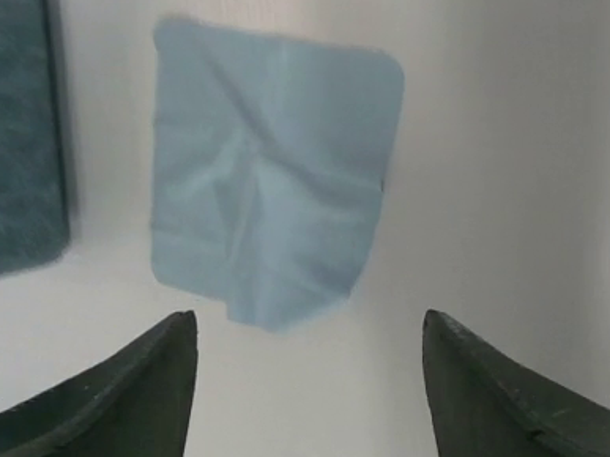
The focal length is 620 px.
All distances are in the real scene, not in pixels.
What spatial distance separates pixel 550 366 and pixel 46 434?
0.214 m

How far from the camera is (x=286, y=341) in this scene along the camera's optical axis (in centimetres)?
30.4

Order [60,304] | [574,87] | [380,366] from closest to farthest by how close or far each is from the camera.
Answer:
1. [574,87]
2. [380,366]
3. [60,304]

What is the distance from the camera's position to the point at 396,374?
10.92 inches

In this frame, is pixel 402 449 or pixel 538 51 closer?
pixel 538 51

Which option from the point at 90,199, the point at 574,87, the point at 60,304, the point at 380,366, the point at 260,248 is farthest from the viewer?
the point at 60,304

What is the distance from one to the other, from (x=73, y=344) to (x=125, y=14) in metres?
0.202

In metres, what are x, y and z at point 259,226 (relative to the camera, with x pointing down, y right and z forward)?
(-0.002, -0.023, 0.300)

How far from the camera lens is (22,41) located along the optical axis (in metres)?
0.315

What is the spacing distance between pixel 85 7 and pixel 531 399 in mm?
323

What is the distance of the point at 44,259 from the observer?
334mm

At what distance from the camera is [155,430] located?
106mm

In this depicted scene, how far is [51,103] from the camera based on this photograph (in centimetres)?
33.1

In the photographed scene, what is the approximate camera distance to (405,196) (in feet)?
0.853

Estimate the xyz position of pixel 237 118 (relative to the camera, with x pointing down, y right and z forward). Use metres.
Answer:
(-0.053, -0.033, 0.295)

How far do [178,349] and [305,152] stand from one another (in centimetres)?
16.8

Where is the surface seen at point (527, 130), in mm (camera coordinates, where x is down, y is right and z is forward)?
(-37, 83, 231)

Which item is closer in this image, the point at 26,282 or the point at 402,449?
the point at 402,449

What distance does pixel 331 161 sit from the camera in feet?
0.899

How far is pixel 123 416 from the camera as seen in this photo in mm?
90

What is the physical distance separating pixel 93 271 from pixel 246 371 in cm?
11.6

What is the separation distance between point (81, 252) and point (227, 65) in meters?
0.154

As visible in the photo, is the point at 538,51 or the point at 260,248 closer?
the point at 538,51
